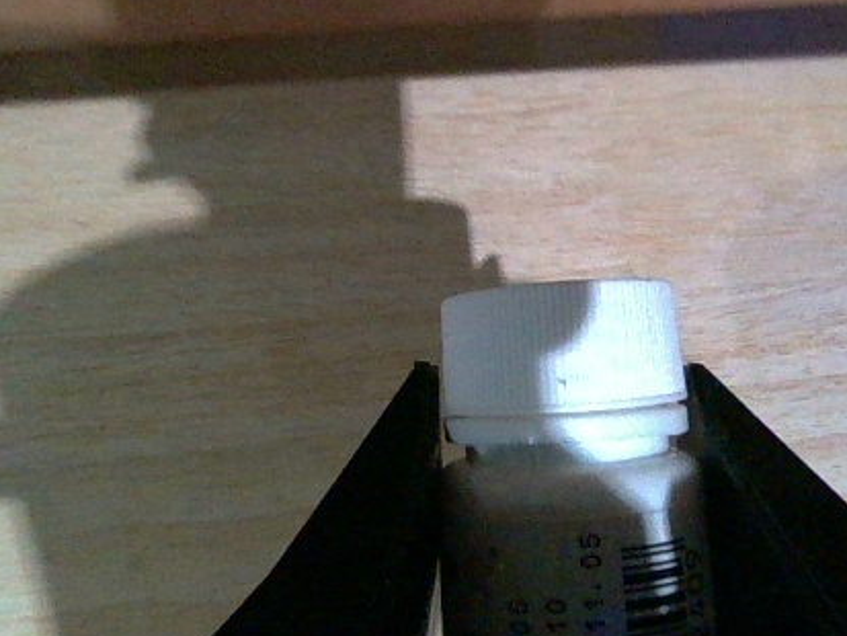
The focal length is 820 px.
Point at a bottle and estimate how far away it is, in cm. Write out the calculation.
Position in the image: (562, 390)
Edge pixels: (441, 500), (700, 485)
Size in pixels = √((700 − 441)² + (500 − 485)²) = 259 px
Actual size ≈ 2.6 cm
Distance from the camera = focal length × actual size / size in pixels = 820 × 2.6 / 259 = 8.2 cm
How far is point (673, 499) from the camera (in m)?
0.080
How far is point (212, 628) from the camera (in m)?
0.171
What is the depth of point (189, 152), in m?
0.205
